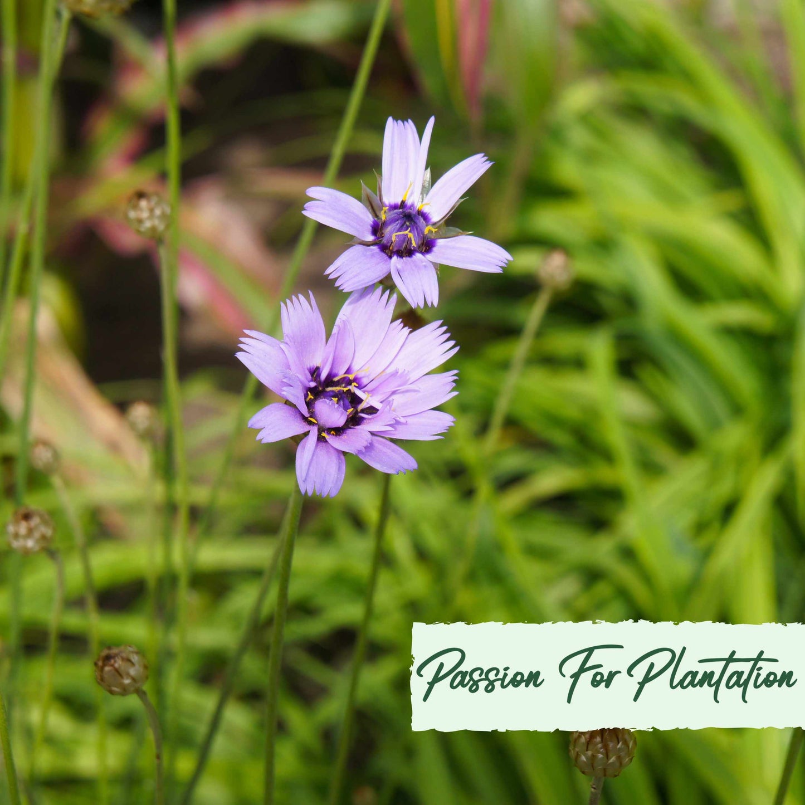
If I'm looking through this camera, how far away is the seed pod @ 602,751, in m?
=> It's roughly 0.217 m from the lens.
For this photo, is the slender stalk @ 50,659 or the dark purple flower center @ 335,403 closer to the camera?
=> The dark purple flower center is the nearer one.
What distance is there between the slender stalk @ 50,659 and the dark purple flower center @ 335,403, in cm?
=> It's about 10.0 cm.
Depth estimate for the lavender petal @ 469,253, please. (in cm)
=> Around 23.1 cm.
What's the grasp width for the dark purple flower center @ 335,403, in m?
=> About 0.013 m across.
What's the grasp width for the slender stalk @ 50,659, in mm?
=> Maybe 2 mm.
